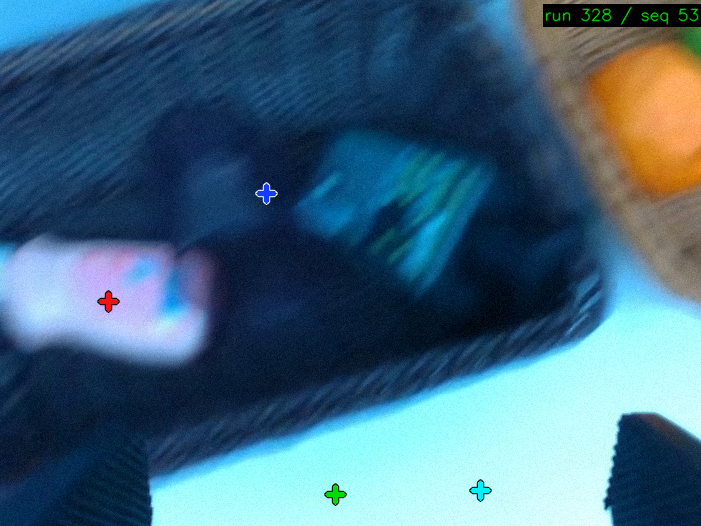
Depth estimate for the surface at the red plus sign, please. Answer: 34.1 cm.
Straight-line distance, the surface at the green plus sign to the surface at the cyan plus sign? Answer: Somewhere around 7.6 cm.
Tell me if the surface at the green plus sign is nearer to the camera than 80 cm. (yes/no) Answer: Yes
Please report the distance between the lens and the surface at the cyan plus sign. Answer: Somewhere near 37.7 cm.
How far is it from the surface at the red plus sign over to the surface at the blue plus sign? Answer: Roughly 9.3 cm in a straight line.
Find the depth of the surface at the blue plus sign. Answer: It's about 36.6 cm away.
